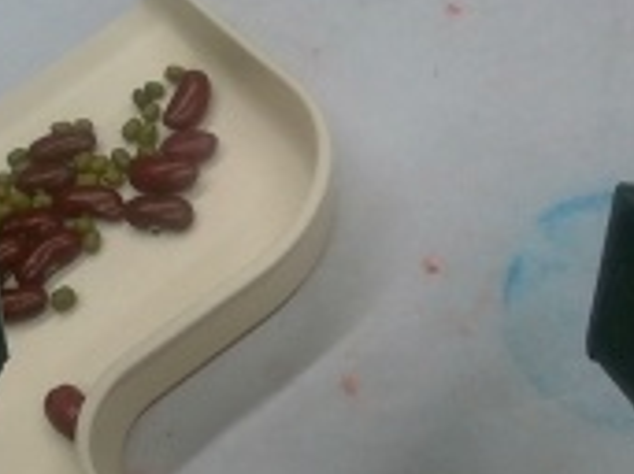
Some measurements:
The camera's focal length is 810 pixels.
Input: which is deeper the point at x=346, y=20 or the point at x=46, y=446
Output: the point at x=346, y=20
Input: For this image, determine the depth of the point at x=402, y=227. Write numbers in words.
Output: six inches
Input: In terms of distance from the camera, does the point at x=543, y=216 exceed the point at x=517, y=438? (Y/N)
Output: Y
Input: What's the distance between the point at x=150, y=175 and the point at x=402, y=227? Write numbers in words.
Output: two inches
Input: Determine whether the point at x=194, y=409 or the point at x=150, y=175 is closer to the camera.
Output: the point at x=194, y=409
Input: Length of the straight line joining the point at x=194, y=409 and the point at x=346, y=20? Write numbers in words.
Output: four inches
